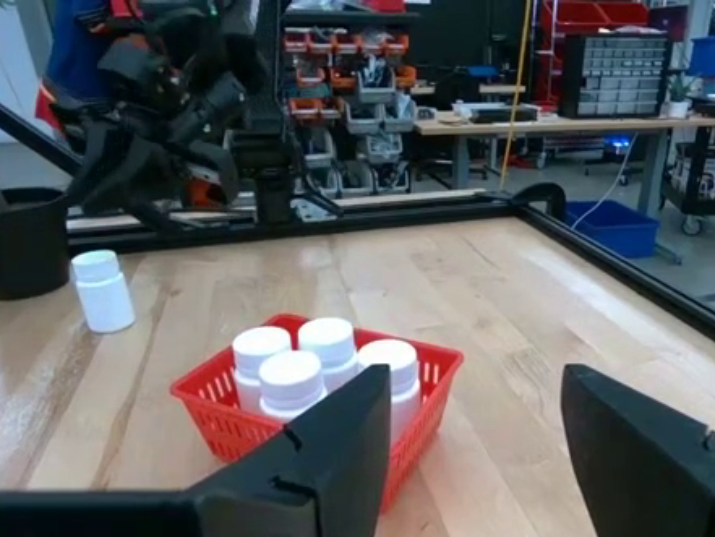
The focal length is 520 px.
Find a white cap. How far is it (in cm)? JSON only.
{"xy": [326, 333], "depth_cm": 34.1}
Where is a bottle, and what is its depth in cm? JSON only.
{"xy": [102, 291], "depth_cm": 46.6}
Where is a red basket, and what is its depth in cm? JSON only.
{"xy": [235, 430], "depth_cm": 30.2}
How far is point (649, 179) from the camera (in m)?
2.966
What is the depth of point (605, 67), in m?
2.448
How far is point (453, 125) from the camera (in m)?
2.259
